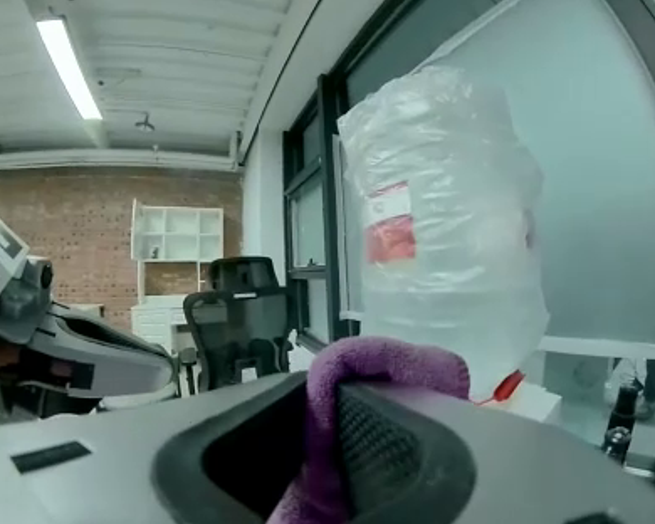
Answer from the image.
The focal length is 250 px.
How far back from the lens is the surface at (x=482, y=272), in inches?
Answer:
Estimated at 9.7 in.
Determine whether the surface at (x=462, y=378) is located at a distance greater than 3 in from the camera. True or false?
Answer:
true
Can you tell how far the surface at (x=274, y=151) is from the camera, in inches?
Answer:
The surface at (x=274, y=151) sits about 97.5 in away.
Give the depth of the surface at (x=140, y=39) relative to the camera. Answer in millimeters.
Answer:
Maybe 1259 mm.
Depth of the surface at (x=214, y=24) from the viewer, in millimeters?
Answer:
Roughly 1319 mm from the viewpoint.
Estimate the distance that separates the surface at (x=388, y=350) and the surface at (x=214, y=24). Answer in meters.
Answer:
Somewhere around 2.312 m.
